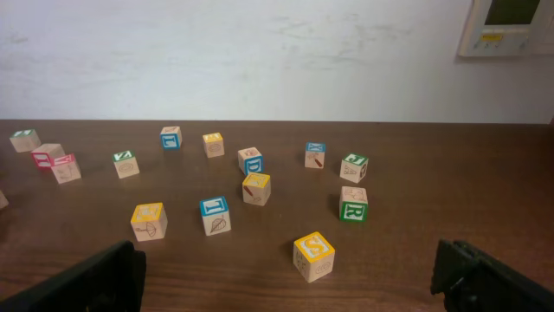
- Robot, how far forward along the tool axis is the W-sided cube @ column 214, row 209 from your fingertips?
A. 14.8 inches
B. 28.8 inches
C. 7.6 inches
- C
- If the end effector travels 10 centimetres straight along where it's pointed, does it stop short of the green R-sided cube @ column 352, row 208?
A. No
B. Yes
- B
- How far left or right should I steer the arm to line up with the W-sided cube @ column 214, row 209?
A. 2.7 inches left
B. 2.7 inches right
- A
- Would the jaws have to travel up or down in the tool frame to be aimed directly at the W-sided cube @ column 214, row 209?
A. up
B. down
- B
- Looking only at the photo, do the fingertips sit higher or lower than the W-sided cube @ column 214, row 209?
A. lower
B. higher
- A
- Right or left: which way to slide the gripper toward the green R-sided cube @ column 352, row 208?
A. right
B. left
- A
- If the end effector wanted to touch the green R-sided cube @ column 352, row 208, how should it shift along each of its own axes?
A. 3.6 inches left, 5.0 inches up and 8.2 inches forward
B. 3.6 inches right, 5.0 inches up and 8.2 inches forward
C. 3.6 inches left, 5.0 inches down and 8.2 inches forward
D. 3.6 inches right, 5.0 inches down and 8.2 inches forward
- D
